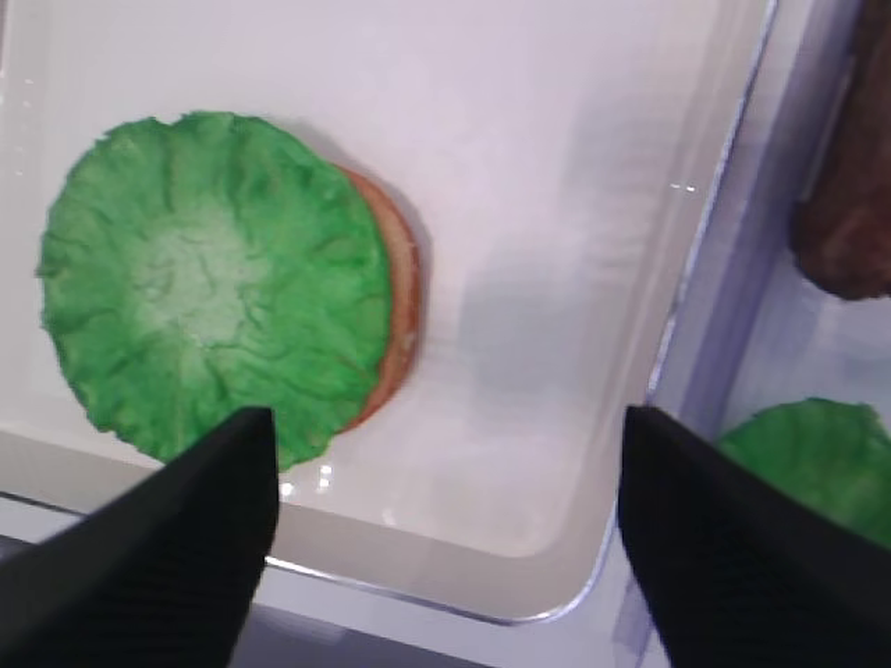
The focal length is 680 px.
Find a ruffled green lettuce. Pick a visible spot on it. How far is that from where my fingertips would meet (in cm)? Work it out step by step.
Where the fingertips would meet: pixel (447, 451), depth: about 12.2 cm
Ruffled green lettuce: pixel (215, 272), depth: about 22.1 cm
Ahead = object depth - fingertip depth = 22.1 - 12.2 = 9.9 cm
Right of the fingertips: about -7.6 cm
Down from the fingertips: about -3.8 cm
Total distance = sqrt(ahead^2 + right^2 + down^2) = sqrt(9.9^2 + (-7.6)^2 + (-3.8)^2) = 13.0 cm
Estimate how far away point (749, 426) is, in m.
0.225
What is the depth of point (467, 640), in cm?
26.6
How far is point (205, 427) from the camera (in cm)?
22.7
